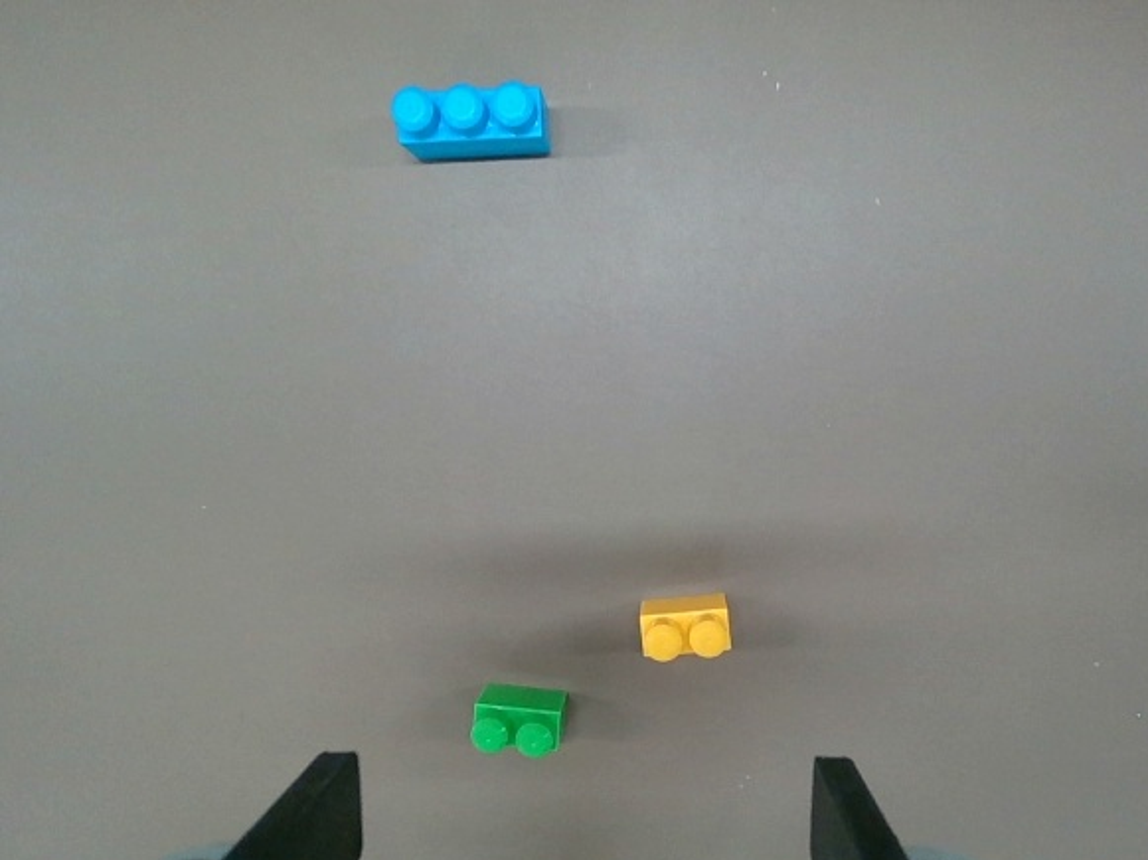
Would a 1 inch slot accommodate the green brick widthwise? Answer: no
